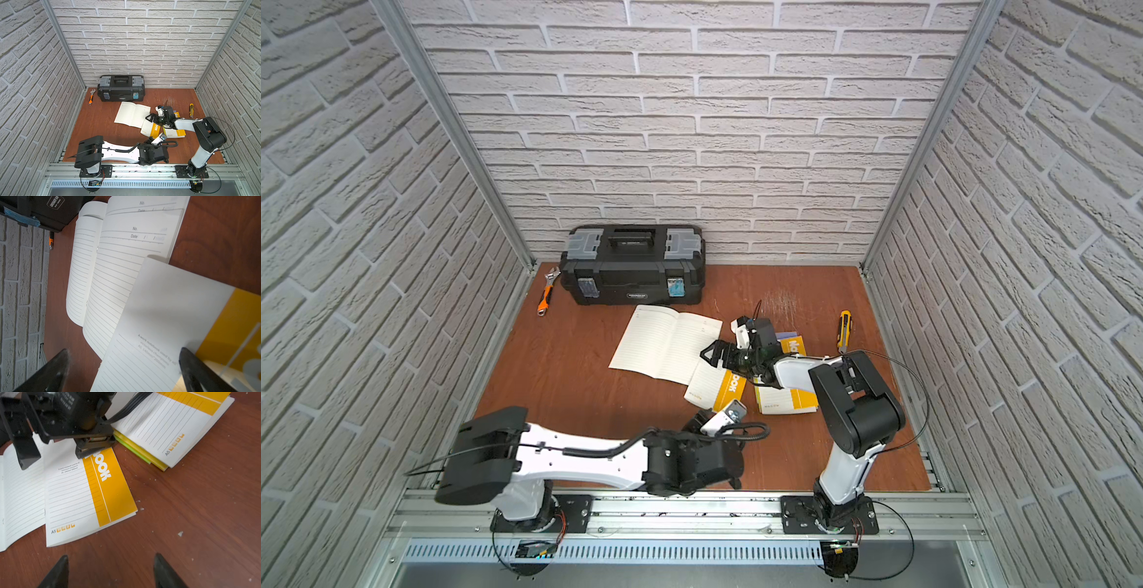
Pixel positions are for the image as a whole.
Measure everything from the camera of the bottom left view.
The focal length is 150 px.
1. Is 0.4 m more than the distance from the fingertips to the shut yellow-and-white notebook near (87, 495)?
Yes.
